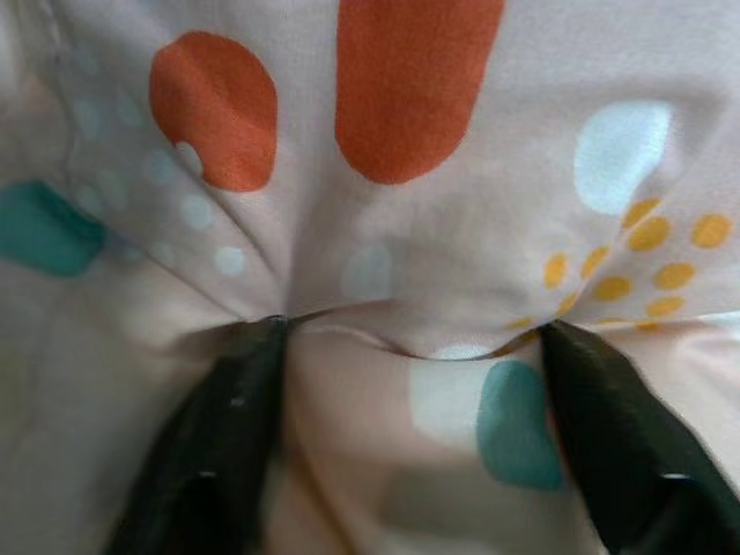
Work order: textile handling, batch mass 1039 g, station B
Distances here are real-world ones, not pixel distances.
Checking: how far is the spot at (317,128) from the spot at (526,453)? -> 71 mm
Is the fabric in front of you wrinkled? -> Yes, the fabric has folds and creases in it.
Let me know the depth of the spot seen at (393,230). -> 80 mm
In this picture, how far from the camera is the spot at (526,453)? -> 90 mm
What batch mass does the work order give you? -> The work order gives a batch mass of 1039 g.
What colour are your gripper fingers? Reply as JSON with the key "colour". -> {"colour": "black"}
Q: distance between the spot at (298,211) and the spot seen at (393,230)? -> 19 mm
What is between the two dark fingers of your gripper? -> A bunched part of the patterned fabric is between the two dark gripper fingers.
